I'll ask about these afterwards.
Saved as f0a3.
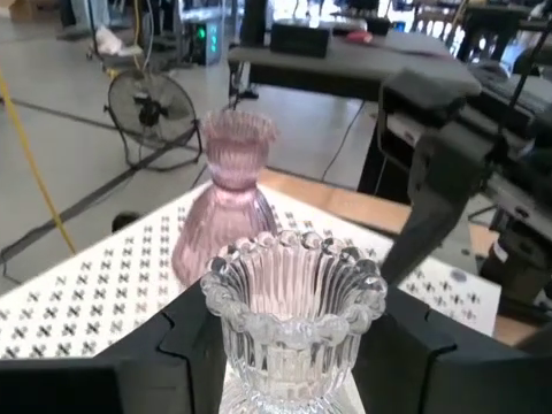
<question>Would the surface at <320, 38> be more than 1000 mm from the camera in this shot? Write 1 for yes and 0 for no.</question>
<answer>0</answer>
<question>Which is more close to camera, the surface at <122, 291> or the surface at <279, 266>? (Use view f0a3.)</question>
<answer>the surface at <279, 266></answer>
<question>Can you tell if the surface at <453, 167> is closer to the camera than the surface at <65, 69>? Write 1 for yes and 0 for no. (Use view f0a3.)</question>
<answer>1</answer>
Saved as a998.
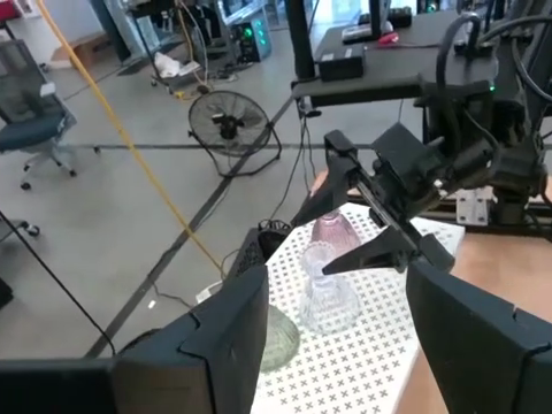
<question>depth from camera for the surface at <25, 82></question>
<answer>3176 mm</answer>
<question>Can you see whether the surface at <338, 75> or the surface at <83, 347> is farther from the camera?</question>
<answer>the surface at <83, 347></answer>
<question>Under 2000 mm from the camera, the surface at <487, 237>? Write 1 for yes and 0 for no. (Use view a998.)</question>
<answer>1</answer>
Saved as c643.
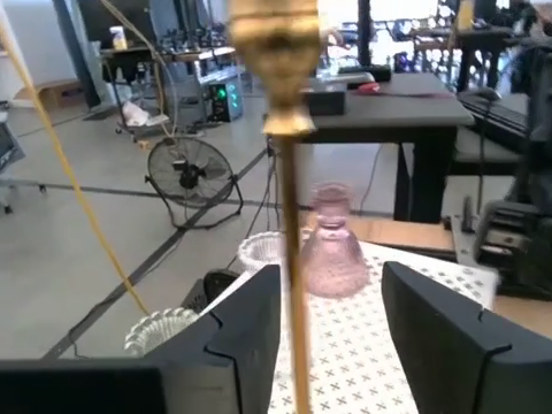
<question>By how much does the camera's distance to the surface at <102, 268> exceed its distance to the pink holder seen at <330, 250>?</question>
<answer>1803 mm</answer>
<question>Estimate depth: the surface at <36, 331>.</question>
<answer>1724 mm</answer>
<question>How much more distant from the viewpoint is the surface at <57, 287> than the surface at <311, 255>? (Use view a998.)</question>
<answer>1716 mm</answer>
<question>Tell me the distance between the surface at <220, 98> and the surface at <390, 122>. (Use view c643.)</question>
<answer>4072 mm</answer>
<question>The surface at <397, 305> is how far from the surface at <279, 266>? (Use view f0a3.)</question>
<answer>34 mm</answer>
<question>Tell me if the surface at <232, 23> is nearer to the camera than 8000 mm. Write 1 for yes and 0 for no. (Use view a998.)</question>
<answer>1</answer>
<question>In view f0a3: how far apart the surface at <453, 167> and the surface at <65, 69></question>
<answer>4392 mm</answer>
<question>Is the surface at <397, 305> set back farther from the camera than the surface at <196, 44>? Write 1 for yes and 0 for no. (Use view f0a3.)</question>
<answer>0</answer>
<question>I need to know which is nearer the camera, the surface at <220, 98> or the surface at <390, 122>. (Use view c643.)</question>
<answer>the surface at <390, 122></answer>
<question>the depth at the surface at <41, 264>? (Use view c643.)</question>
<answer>2222 mm</answer>
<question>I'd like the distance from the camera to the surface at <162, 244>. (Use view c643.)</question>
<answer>2284 mm</answer>
